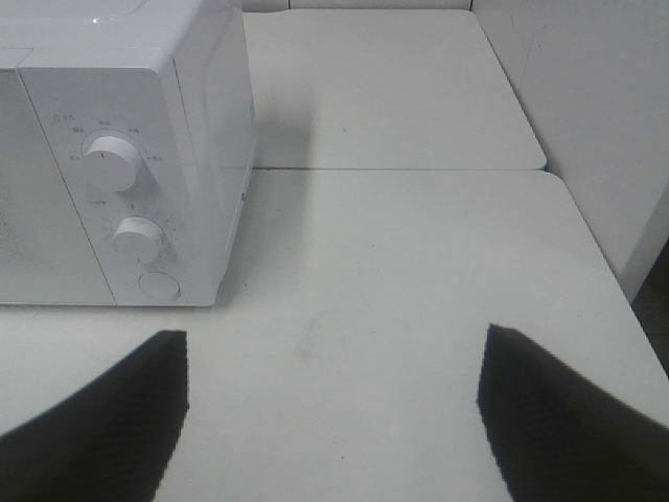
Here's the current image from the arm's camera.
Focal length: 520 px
To be level with the microwave @ (129,130), the gripper must still advance 267 millimeters.
Centering the claw on the microwave @ (129,130) means moving it 137 millimeters to the left and 7 millimeters up.
